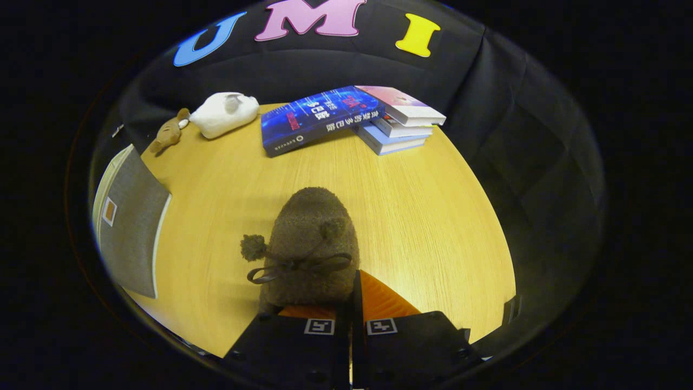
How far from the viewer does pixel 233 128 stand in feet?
1.18

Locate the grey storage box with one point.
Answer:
(130,227)

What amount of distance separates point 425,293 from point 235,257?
279 mm

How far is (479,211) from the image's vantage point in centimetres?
30.9

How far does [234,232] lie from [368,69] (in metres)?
0.70

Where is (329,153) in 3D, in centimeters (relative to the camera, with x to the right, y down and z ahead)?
(-4.3, -11.5, 35.2)

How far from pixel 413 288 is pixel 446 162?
34.2 cm

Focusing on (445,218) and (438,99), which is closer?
(445,218)

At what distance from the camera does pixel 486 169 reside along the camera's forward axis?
62.6 centimetres

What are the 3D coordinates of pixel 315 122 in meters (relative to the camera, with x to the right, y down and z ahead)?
(-0.070, -0.179, 0.310)

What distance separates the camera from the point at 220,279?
17.9 cm

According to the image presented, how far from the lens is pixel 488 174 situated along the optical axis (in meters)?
0.62

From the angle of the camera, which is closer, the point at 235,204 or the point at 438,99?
the point at 235,204

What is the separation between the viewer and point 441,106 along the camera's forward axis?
2.145ft

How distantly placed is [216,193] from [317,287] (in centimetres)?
28.8

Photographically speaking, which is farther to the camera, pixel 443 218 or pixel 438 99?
pixel 438 99

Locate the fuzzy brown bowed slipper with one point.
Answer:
(314,244)

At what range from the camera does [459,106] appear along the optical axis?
0.61 m

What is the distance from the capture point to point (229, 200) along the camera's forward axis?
0.845ft
